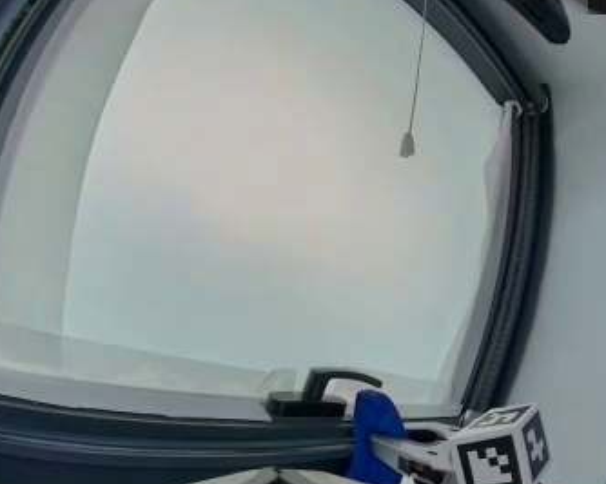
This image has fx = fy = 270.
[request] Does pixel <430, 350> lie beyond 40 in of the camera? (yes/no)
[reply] No.
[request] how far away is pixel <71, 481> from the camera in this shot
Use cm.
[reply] 12.9 cm.
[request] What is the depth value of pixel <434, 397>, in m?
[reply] 0.474 m.
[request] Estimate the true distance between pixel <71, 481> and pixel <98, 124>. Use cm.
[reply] 34.5 cm.
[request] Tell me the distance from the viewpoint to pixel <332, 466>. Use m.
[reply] 0.260 m.
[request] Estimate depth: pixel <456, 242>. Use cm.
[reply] 48.7 cm.
